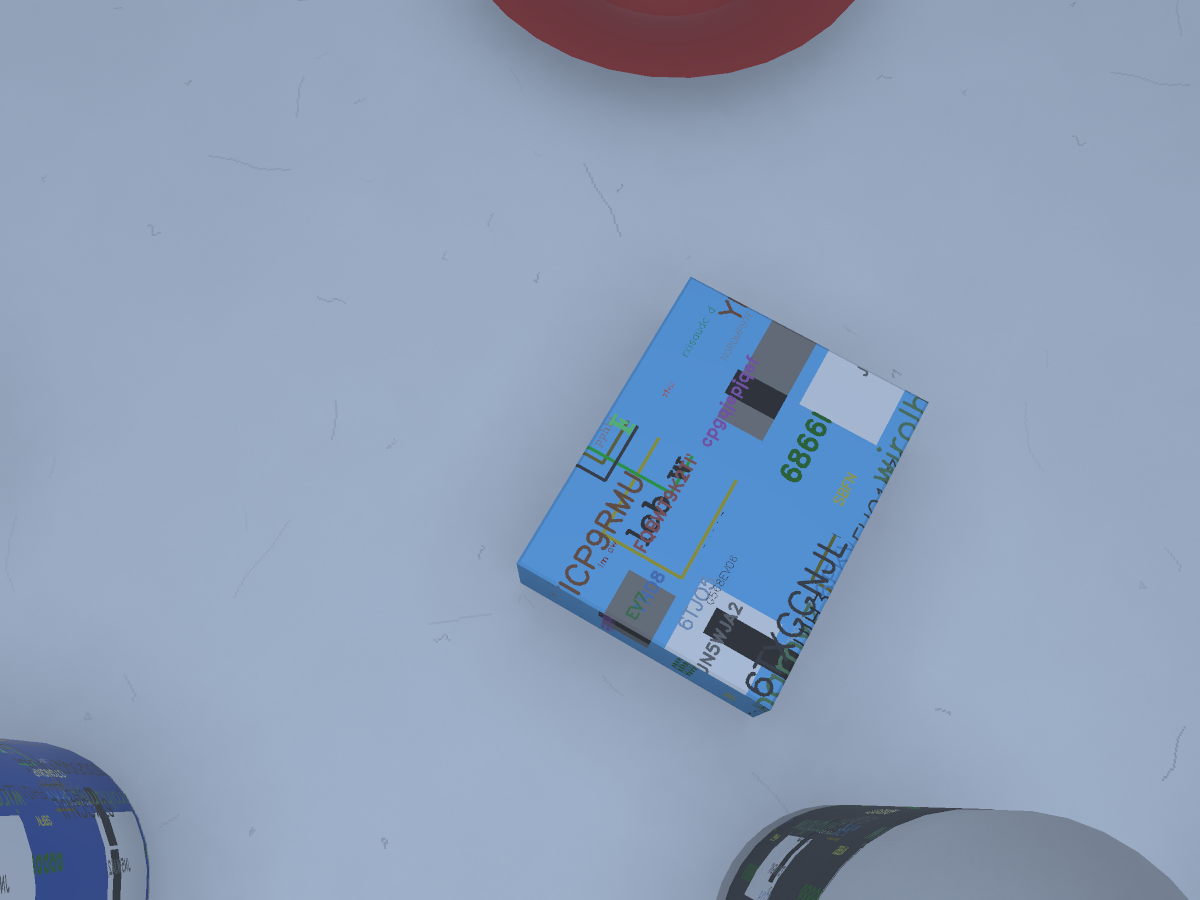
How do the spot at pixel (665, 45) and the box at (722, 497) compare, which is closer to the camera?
the box at (722, 497)
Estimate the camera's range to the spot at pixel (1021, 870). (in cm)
around 16 cm
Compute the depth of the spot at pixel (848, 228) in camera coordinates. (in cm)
around 34 cm
